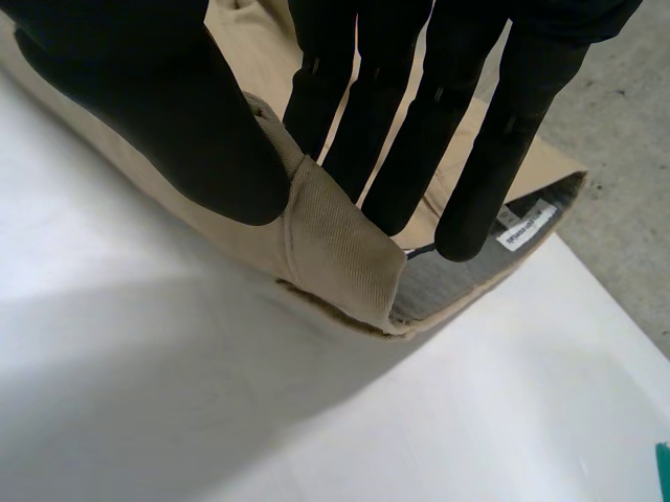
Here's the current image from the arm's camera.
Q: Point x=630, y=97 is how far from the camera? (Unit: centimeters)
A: around 50 cm
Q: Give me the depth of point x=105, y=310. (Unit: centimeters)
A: around 14 cm
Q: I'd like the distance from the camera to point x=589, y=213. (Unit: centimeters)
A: around 54 cm
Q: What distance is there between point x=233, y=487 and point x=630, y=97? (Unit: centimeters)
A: around 60 cm
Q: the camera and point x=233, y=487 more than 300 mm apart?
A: no
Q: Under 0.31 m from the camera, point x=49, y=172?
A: yes
